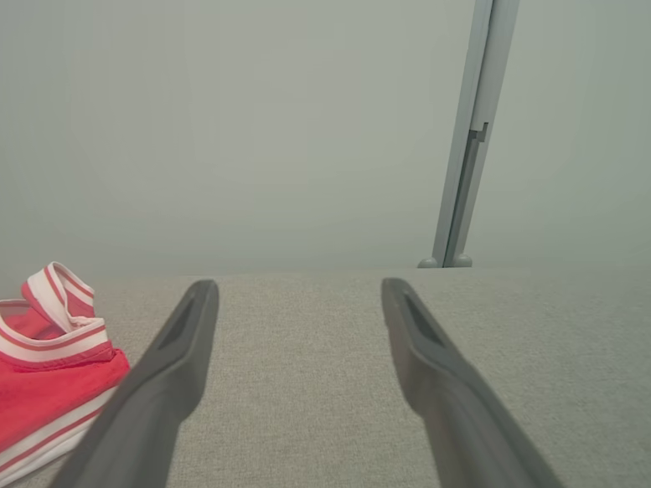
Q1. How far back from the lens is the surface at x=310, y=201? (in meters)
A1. About 0.752 m

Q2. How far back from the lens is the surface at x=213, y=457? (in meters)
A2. About 0.252 m

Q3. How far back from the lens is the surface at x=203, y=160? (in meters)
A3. About 0.690 m

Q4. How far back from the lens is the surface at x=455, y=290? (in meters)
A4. About 0.469 m

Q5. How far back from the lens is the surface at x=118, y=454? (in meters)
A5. About 0.059 m

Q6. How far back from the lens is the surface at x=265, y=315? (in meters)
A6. About 0.403 m

